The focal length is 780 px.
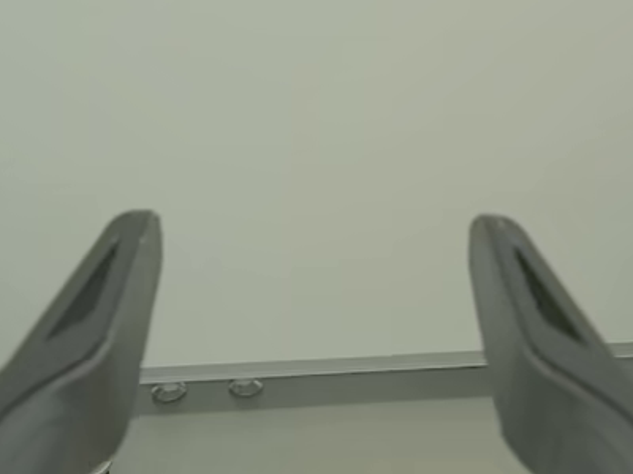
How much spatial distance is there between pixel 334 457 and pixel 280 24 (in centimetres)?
41.8

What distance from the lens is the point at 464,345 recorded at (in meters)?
0.805

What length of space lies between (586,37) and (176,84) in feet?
1.151

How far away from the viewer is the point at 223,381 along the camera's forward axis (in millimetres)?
871

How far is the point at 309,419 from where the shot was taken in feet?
2.697

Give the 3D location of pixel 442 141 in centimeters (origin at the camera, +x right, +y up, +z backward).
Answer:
(11.3, 8.5, -69.6)

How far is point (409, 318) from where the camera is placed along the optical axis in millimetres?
784

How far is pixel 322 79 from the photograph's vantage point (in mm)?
655

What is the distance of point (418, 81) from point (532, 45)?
10.1cm

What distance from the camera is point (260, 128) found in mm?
670

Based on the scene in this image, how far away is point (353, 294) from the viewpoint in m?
0.763

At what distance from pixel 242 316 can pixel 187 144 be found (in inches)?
7.38

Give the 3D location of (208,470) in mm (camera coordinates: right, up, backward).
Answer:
(-104, -226, -760)

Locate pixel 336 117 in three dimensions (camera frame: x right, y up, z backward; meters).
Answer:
(0.018, 0.104, -0.673)

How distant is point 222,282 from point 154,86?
201 millimetres

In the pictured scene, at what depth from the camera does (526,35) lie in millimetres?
658

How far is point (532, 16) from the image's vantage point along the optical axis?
650 mm
